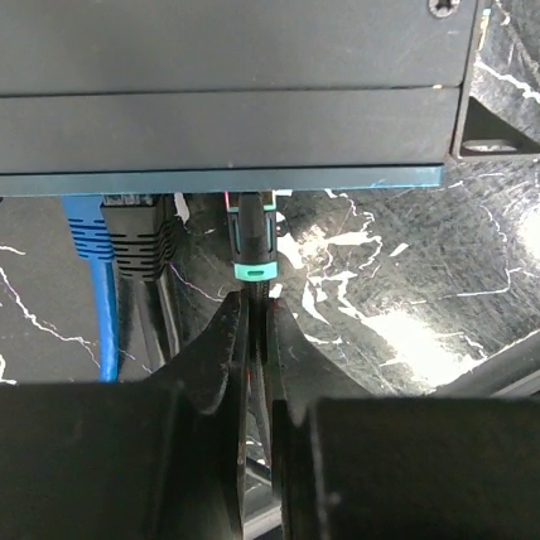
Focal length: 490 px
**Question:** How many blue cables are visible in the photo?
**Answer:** There is one blue cable visible.

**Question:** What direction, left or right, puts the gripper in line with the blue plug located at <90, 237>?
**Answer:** Relative to my fingers, the blue plug located at <90, 237> is on my left.

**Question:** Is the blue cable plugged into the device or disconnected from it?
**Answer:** The blue cable appears to be plugged into the device.

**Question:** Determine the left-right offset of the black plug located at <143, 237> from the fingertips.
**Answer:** Measured left/right from the fingertips, the black plug located at <143, 237> sits 28 mm to the left.

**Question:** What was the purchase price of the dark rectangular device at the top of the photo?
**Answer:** The price of the device cannot be determined from the photo.

